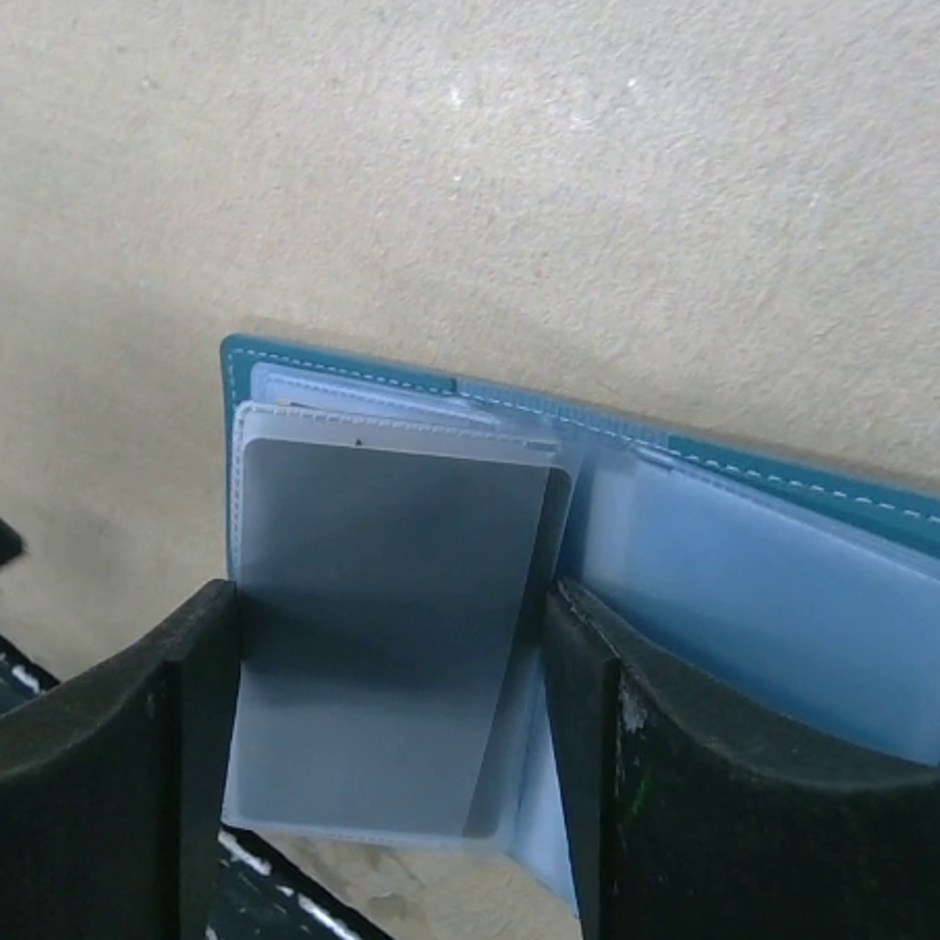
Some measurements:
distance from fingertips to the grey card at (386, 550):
0.5 in.
